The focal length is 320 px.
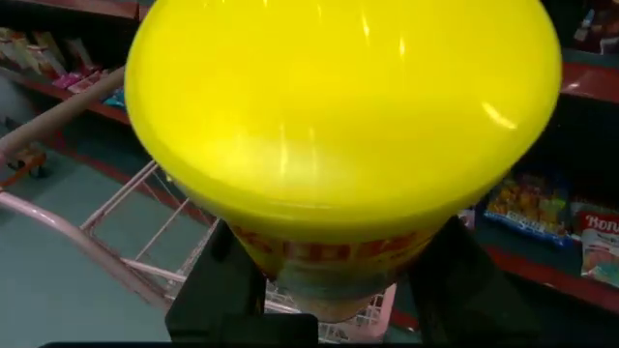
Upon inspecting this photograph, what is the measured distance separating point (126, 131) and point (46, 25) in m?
0.584

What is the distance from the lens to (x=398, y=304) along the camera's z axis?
972 mm

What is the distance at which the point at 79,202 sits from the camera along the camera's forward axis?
1.568 m

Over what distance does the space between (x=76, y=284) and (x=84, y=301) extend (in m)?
0.094

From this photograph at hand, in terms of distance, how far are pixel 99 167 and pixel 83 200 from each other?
0.610 ft

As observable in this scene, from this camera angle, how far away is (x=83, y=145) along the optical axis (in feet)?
5.790

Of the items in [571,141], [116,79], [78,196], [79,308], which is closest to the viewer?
[116,79]

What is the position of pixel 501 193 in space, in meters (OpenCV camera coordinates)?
(0.454, 0.032, 0.744)

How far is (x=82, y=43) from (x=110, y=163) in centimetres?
58.7

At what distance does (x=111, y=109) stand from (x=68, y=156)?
2.743 ft

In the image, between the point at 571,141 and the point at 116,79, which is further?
the point at 571,141

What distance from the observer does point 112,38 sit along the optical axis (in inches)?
53.95

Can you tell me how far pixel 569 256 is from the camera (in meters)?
0.662

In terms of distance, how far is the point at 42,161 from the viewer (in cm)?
173.6

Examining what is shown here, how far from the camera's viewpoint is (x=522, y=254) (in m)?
0.674

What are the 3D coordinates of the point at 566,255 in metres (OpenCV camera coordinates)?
(0.542, 0.159, 0.664)

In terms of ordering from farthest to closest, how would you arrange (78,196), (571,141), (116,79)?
(78,196) > (571,141) > (116,79)

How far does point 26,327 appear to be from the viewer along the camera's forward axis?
1.174 m

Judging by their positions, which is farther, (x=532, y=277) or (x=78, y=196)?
(x=78, y=196)

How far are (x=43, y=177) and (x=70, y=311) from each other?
34.54 inches

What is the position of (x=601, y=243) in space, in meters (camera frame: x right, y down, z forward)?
(0.599, 0.129, 0.647)

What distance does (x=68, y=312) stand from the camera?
120.5 centimetres

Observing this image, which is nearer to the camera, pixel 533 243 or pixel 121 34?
pixel 533 243
